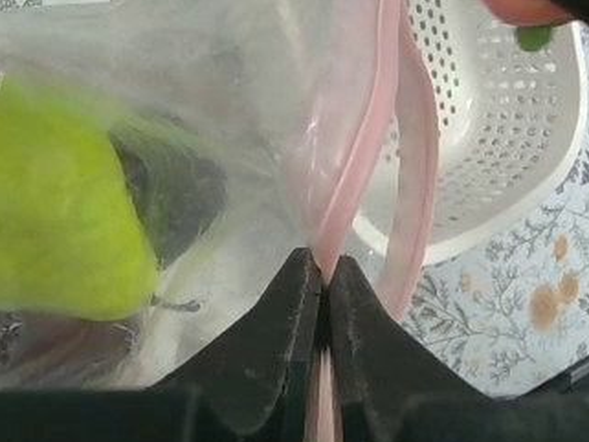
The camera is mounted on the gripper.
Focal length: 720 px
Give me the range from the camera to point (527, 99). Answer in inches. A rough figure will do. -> roughly 20in
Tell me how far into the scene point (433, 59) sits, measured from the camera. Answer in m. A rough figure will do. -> roughly 0.51m
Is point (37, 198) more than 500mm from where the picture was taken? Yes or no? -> no
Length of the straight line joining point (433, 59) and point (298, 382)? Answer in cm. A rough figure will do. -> roughly 46cm
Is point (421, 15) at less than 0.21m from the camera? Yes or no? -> no
